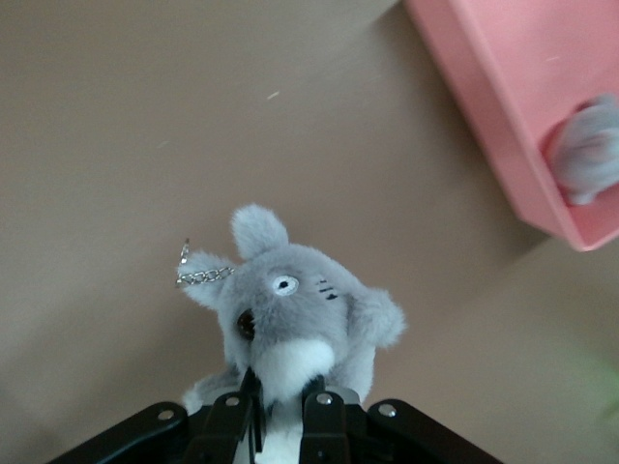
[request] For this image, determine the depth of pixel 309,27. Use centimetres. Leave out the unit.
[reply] 38.8
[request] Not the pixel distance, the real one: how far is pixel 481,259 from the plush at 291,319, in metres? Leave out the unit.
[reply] 0.398
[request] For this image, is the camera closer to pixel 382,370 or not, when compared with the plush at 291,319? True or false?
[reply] false
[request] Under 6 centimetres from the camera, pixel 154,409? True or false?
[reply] false
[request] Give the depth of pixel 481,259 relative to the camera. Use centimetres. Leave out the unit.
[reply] 46.5
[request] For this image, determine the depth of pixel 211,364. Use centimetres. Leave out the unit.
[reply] 46.7
